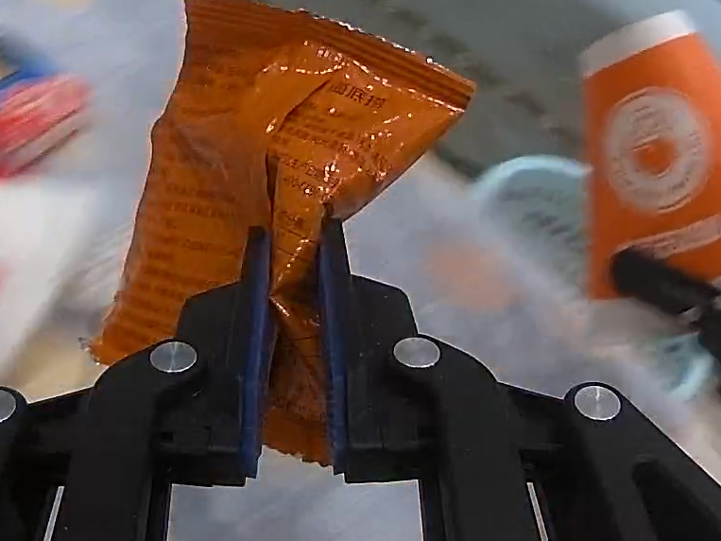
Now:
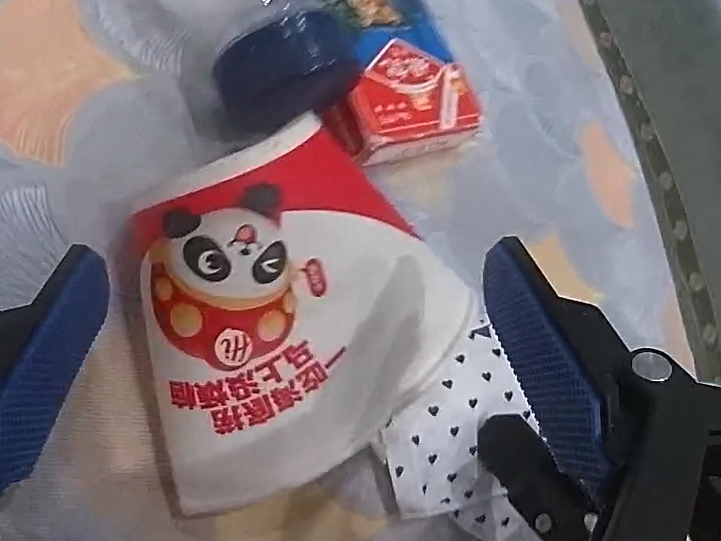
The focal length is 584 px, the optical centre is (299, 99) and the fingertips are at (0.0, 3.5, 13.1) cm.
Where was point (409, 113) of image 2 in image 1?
[30, 122]
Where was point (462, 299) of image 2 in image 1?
[74, 204]
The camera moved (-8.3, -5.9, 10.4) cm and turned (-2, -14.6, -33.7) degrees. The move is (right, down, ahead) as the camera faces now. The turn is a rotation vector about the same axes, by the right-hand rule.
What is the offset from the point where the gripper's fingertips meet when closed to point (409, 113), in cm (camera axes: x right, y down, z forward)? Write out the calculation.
Same point in image 1: (30, 122)
Lens distortion: too large to triangulate
Depth ≈ 18.9 cm
Right of the camera = (x - centre x) · depth / focal length = (409 - 299) · 18.9 / 584 = 3.6 cm
Down from the camera = (y - centre y) · depth / focal length = (113 - 99) · 18.9 / 584 = 0.5 cm
From the fingertips = (right, down, depth) - fingertips = (3.6, 0.5, 18.9) - (0.0, 3.5, 13.1) = (3.6, -3.0, 5.8) cm
Would closing now pinch that exact spot? no
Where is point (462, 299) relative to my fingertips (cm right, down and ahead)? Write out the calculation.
Same point in image 1: (74, 204)
Lens distortion: too large to triangulate
Depth ≈ 14.0 cm
Right of the camera ≈ 4.2 cm
Down from the camera ≈ 5.1 cm
From the fingertips = (right, down, depth) - fingertips = (4.2, 5.1, 14.0) - (0.0, 3.5, 13.1) = (4.2, 1.6, 0.9) cm
Would closing now pinch that exact spot? no
